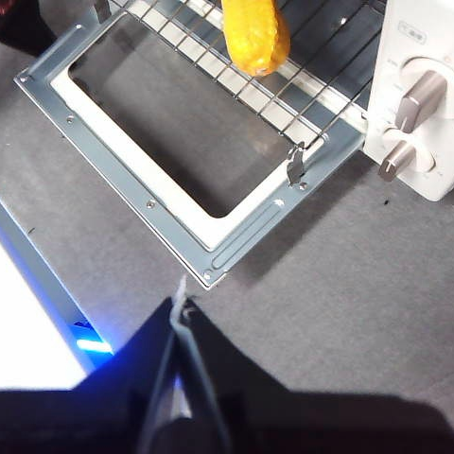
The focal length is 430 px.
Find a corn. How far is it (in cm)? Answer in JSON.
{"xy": [255, 33], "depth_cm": 28.5}
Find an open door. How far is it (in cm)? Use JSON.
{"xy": [153, 203], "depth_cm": 35.8}
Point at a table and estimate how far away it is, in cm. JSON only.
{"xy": [379, 313], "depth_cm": 32.6}
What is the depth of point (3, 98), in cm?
49.0
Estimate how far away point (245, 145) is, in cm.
39.0
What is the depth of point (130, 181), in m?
0.371
